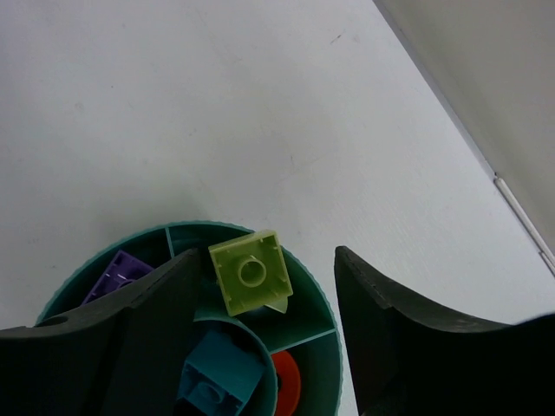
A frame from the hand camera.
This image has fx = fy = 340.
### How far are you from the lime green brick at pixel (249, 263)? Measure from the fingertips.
roughly 0.016 m

